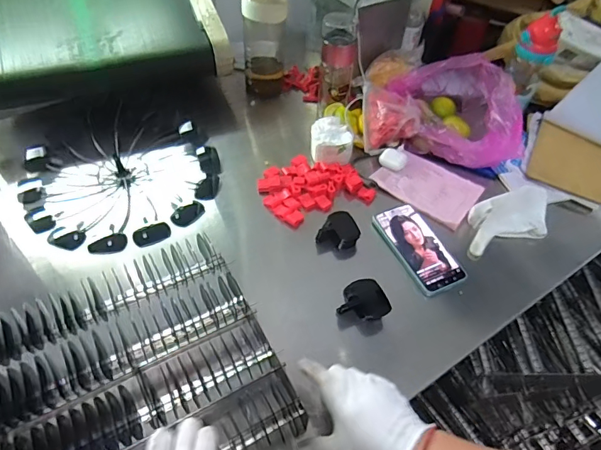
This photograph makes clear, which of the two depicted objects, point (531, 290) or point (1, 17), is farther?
point (531, 290)

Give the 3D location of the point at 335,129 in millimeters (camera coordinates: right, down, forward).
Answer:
(64, -176, 811)

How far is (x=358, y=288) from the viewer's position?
61.7 centimetres

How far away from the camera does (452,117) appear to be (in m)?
0.85

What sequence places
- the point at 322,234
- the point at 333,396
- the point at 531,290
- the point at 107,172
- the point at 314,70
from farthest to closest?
1. the point at 531,290
2. the point at 314,70
3. the point at 107,172
4. the point at 322,234
5. the point at 333,396

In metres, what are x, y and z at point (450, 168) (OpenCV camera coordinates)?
(0.279, -0.105, 0.821)

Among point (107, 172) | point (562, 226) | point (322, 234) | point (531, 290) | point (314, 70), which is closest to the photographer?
point (322, 234)

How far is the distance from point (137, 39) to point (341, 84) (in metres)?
0.40

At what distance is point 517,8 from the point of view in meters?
0.97

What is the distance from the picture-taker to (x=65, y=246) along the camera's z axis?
0.68 meters

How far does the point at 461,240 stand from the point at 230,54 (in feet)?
1.83

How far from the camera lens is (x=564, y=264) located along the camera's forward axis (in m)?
1.40

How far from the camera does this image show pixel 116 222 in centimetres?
71.5

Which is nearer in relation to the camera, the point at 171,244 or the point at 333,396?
the point at 333,396

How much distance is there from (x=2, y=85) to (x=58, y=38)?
0.429 feet

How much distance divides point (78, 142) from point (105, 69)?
0.466ft

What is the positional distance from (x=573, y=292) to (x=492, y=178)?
0.870 ft

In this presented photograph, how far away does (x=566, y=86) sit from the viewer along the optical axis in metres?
0.88

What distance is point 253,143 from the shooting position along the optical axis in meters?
1.07

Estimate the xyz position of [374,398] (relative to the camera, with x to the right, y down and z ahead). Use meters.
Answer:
(0.079, 0.183, 0.466)

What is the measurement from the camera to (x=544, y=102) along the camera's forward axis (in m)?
0.90

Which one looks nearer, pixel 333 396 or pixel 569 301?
pixel 333 396

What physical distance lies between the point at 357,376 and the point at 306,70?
29.39 inches
